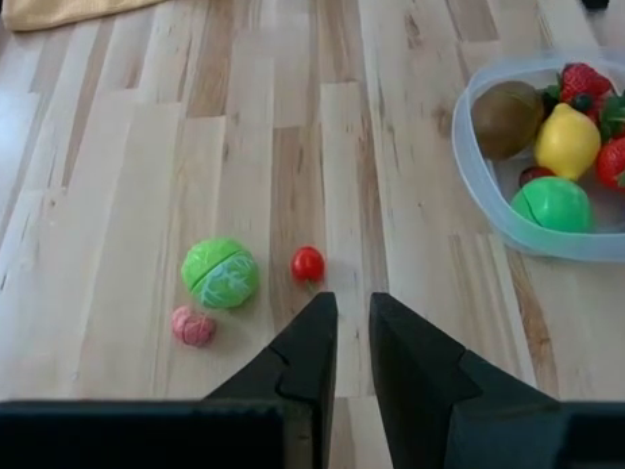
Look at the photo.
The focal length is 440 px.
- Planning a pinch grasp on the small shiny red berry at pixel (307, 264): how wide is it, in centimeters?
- 2.3 centimeters
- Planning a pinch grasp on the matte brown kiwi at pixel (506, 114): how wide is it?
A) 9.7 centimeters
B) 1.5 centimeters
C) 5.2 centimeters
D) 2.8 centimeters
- C
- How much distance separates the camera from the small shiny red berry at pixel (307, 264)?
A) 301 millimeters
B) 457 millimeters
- A
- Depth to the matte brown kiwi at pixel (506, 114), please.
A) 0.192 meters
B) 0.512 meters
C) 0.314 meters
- C
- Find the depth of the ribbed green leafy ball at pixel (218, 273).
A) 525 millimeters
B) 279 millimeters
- B
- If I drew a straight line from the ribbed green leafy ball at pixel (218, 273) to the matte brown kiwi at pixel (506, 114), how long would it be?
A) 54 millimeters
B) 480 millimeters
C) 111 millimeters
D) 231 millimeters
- D
